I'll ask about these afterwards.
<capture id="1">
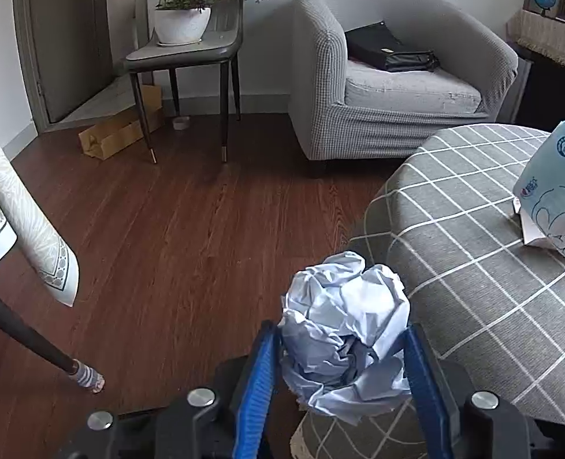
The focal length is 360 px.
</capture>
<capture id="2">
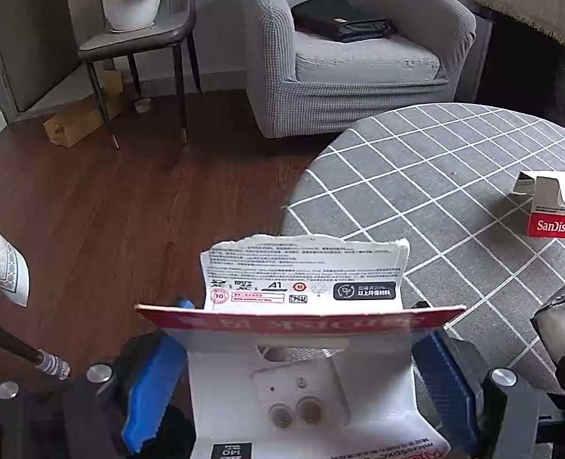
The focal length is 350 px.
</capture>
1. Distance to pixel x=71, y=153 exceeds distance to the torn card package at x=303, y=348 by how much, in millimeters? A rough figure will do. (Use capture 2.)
around 1170 millimeters
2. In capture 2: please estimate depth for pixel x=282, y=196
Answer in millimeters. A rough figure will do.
around 1033 millimeters
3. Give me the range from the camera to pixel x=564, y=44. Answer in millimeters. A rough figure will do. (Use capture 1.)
around 921 millimeters
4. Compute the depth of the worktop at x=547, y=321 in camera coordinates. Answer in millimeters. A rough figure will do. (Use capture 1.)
around 156 millimeters
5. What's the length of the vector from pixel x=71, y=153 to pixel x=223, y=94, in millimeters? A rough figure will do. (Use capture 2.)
around 744 millimeters
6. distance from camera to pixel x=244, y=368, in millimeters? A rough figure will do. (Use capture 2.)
around 110 millimeters
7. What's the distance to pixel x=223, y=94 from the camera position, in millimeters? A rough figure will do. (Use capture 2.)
around 1539 millimeters
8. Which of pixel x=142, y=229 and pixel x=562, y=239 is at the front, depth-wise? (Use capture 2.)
pixel x=562, y=239
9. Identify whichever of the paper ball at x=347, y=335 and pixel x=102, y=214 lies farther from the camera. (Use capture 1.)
pixel x=102, y=214
